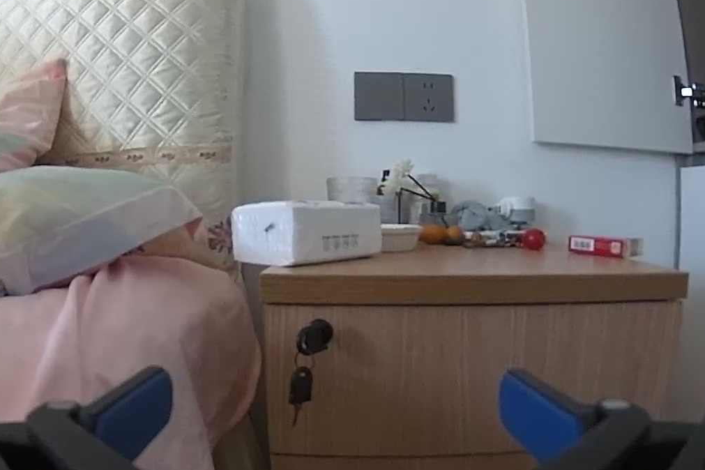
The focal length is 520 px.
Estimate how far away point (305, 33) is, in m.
0.838
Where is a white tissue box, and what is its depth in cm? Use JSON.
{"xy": [307, 232], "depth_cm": 46.8}
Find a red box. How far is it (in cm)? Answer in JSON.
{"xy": [604, 246], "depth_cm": 55.8}
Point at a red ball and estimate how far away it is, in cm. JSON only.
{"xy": [533, 240], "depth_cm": 64.3}
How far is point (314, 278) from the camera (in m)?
0.421
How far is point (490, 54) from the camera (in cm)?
83.8
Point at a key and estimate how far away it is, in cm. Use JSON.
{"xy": [301, 385], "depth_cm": 40.9}
